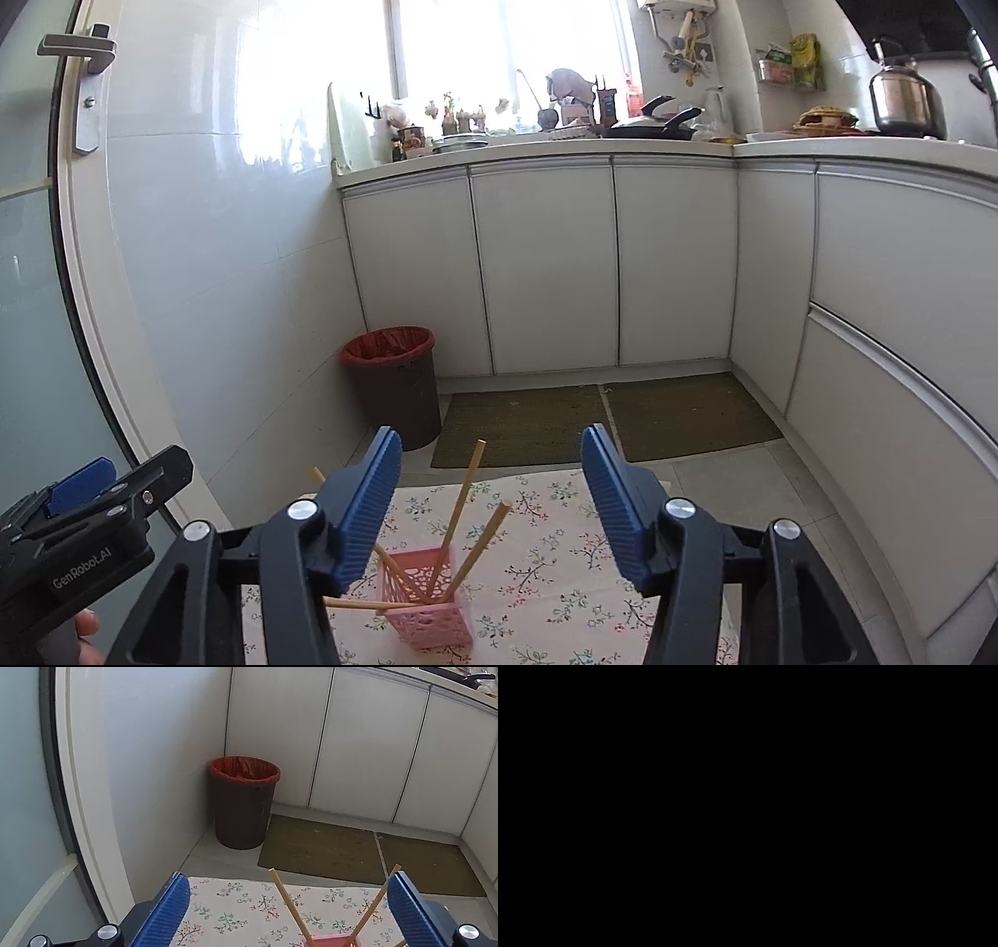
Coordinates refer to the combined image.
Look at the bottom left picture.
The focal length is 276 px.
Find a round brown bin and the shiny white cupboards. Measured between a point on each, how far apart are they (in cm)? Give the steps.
Round brown bin: pixel (242, 802), depth ~ 92.8 cm
Shiny white cupboards: pixel (375, 748), depth ~ 107.2 cm
Offset in the image plane ~ 55.5 cm
Depth offset = 107.2 - 92.8 = 14.4 cm
Total distance = sqrt(offset in the image plane**2 + depth offset**2) = sqrt(55.5**2 + 14.4**2) = 57.3 cm
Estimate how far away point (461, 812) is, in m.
1.15
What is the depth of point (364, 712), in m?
1.01
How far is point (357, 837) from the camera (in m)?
1.22
